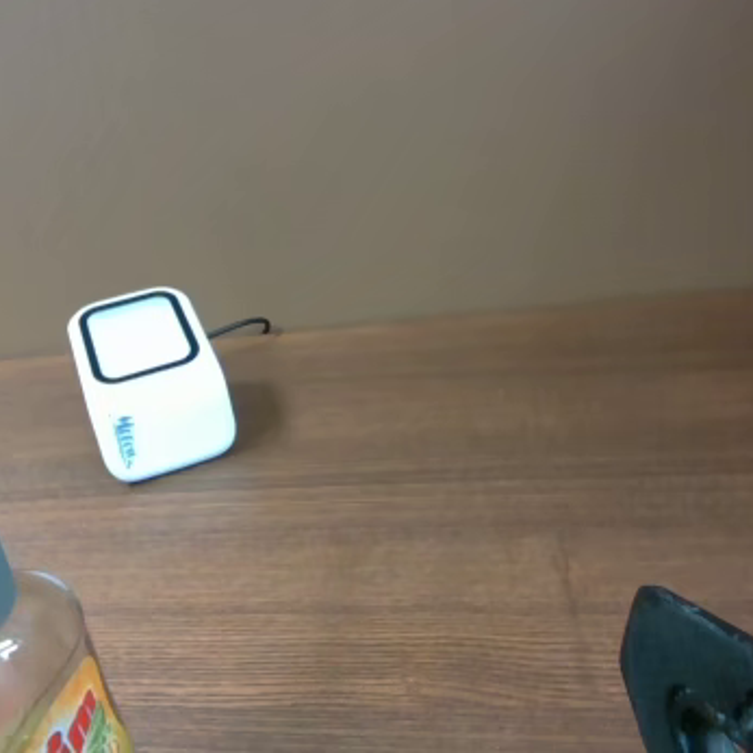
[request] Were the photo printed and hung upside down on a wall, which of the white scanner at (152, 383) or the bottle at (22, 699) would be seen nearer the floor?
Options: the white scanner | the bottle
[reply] the white scanner
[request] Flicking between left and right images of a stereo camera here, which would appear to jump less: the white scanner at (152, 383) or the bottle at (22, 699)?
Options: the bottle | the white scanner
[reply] the white scanner
